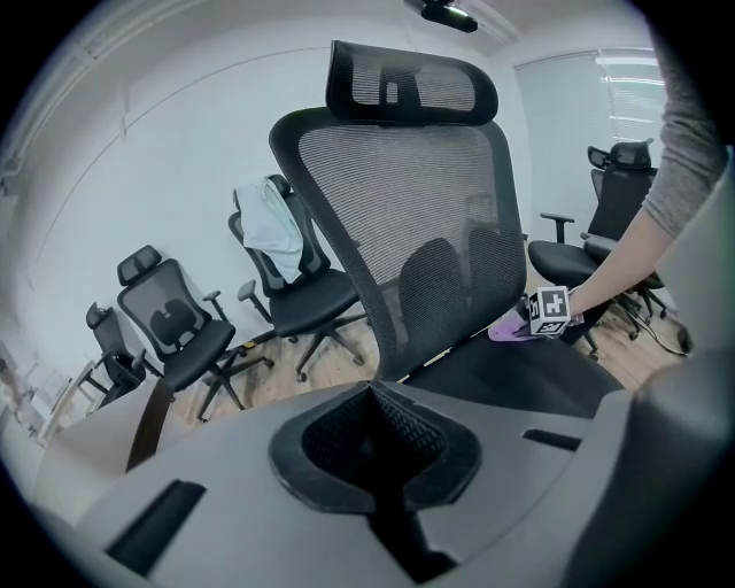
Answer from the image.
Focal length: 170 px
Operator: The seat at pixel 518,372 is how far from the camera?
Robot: ~0.316 m
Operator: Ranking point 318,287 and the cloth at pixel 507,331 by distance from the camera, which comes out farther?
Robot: point 318,287
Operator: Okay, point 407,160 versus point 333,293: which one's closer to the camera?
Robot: point 407,160
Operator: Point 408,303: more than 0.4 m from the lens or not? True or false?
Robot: false
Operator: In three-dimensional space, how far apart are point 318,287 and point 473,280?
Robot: ~0.814 m
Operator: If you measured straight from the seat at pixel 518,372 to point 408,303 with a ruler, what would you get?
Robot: ~0.337 m
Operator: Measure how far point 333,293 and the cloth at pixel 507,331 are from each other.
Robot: ~0.738 m
